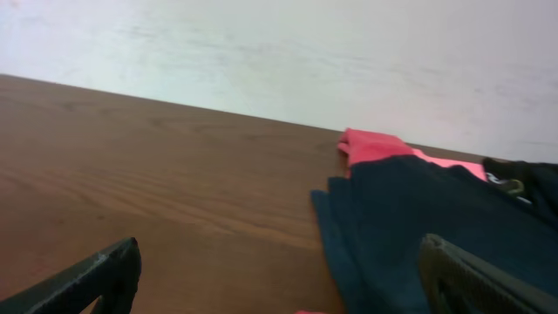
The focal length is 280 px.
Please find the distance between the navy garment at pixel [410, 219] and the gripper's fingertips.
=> 28 cm.
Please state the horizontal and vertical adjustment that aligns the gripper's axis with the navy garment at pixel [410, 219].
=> Right by 15 cm; down by 13 cm.
